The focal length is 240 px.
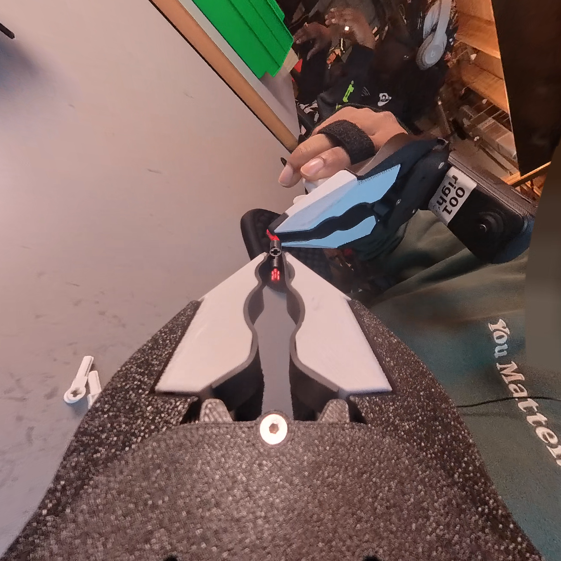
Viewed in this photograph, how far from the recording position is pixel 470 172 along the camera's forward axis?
0.602ft

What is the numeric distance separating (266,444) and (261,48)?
687 millimetres

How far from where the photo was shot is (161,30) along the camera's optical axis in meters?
0.375

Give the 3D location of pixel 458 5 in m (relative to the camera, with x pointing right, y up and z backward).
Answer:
(3.366, 5.211, -4.463)

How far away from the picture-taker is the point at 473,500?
1.78 inches

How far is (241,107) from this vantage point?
48.2 cm

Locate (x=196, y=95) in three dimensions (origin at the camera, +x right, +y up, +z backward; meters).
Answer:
(-0.131, 0.289, -0.368)

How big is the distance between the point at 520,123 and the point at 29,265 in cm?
567.8

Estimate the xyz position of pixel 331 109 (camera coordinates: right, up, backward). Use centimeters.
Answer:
(17.4, 58.7, -80.7)

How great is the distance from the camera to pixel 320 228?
172 mm

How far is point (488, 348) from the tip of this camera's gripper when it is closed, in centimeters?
22.4

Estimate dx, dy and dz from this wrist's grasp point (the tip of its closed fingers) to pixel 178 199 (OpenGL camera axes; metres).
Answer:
(-0.107, 0.070, -0.094)

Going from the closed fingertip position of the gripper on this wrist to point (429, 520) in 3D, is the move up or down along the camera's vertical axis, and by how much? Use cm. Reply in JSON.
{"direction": "down", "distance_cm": 5.5}

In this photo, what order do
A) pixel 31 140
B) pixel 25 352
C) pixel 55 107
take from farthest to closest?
pixel 55 107 > pixel 31 140 > pixel 25 352

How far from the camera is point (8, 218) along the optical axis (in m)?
0.140

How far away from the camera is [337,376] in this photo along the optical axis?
68 millimetres

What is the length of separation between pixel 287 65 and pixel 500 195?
41.82 inches

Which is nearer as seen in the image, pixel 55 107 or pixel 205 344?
pixel 205 344

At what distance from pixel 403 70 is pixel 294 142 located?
25.17 inches

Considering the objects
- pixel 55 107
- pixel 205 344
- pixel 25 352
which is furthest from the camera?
pixel 55 107

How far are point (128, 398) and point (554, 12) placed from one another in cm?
505.4

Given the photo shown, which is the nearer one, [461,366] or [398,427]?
[398,427]

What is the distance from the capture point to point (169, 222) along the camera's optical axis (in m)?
0.226

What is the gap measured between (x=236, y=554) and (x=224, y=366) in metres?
0.039

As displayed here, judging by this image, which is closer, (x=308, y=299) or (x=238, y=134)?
(x=308, y=299)

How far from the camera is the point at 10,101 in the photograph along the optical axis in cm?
16.9

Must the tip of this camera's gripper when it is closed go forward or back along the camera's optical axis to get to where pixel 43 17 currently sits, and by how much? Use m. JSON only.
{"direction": "forward", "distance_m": 0.068}
